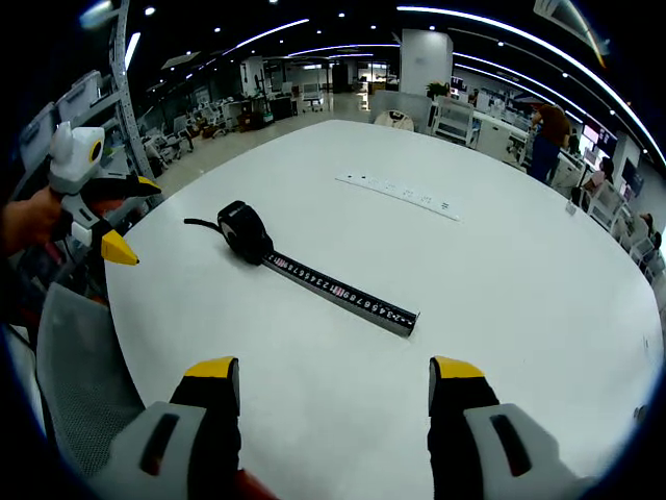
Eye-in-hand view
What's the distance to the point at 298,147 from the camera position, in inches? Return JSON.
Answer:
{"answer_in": 27.0}
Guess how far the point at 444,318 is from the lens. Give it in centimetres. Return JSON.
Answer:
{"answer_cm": 25.0}
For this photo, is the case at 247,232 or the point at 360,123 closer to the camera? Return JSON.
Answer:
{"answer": "case at 247,232"}
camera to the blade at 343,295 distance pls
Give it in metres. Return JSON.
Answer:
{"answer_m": 0.265}
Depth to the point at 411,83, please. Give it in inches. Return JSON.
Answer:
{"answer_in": 150.7}
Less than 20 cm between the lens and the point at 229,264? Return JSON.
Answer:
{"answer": false}
